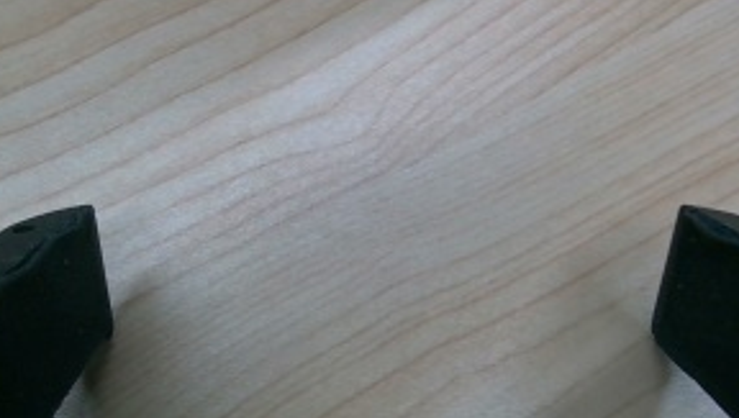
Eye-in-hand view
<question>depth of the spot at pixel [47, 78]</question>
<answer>11.5 centimetres</answer>
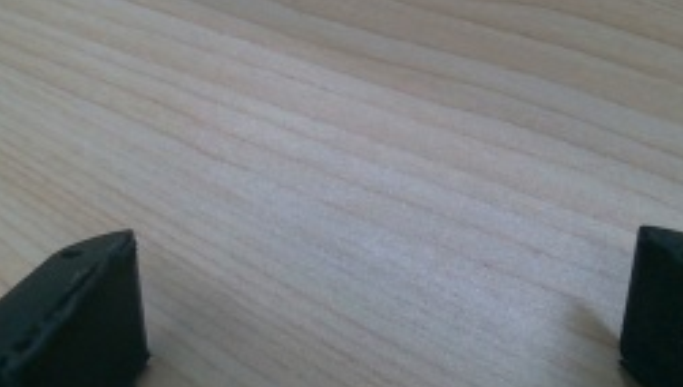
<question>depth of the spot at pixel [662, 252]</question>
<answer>7.8 centimetres</answer>
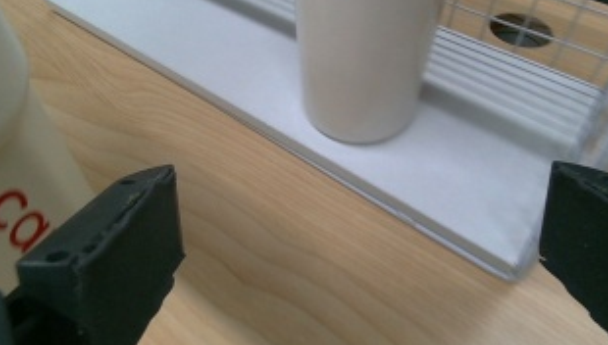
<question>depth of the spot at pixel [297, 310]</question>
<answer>19.6 centimetres</answer>
